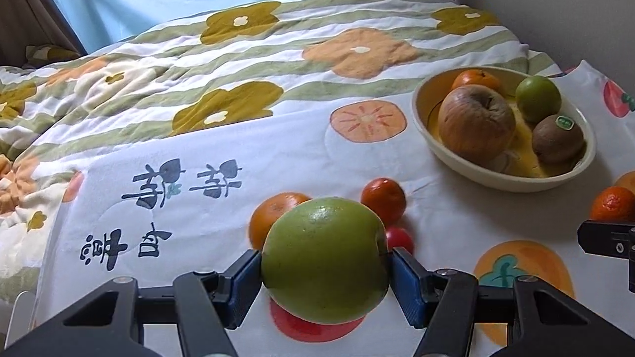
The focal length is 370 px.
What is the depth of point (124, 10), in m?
1.34
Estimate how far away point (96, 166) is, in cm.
38.5
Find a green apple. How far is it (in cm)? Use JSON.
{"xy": [325, 266], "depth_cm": 12.6}
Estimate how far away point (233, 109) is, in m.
0.76
